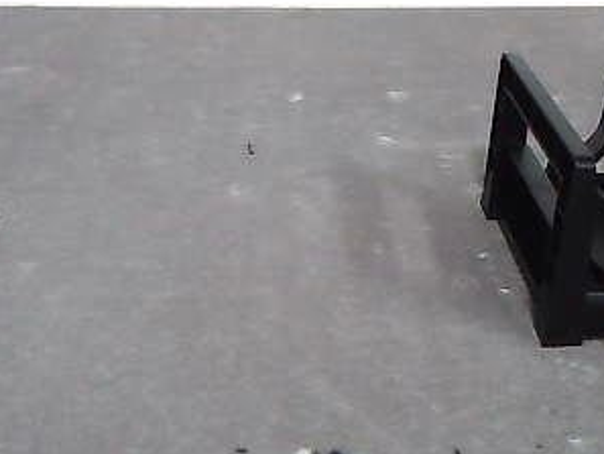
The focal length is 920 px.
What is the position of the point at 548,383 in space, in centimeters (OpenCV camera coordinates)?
(9.2, 5.8, 33.9)

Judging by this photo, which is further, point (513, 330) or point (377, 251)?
point (377, 251)

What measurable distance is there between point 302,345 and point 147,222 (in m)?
0.123

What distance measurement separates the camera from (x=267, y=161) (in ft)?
1.660

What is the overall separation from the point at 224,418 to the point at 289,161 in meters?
0.214

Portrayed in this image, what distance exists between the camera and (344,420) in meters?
0.319

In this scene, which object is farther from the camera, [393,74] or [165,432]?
[393,74]

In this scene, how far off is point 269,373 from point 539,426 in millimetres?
100

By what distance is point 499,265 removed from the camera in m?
0.413

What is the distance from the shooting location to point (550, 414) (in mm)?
324

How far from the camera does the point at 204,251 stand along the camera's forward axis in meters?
0.421

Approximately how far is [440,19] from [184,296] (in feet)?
1.413

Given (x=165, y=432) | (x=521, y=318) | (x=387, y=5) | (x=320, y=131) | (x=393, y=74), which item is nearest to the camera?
(x=165, y=432)

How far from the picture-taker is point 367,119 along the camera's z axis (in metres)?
0.560

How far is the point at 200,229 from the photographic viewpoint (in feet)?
1.437

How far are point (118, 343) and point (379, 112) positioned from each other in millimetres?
266

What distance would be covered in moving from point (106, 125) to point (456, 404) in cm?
30.2

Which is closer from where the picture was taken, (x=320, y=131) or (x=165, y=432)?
(x=165, y=432)

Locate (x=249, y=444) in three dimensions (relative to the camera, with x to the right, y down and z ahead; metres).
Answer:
(-0.018, 0.074, 0.308)

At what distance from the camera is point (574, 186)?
33.0cm

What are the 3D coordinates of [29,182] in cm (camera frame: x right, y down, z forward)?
(-13.9, -2.3, 48.0)

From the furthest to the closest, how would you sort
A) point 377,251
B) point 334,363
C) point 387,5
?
point 387,5, point 377,251, point 334,363

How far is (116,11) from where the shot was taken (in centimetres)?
74.7
